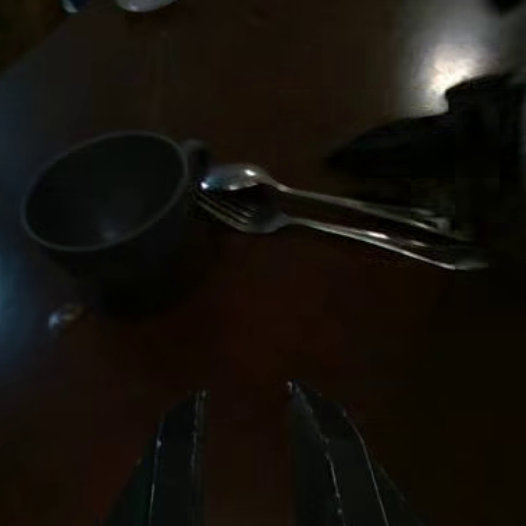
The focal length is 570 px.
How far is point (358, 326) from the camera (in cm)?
28.2
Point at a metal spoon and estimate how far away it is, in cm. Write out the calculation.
Position in the image: (260, 216)
Edges: (200, 205), (485, 257)
Size in the image = sqrt((485 - 200)**2 + (257 - 205)**2) = 290 px
Physical size ~ 16.6 cm
Distance from the camera = focal length * physical size / size in the image = 570 * 16.6 / 290 = 32.6 cm
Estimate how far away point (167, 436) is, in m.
0.092
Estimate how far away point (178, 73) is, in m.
0.474
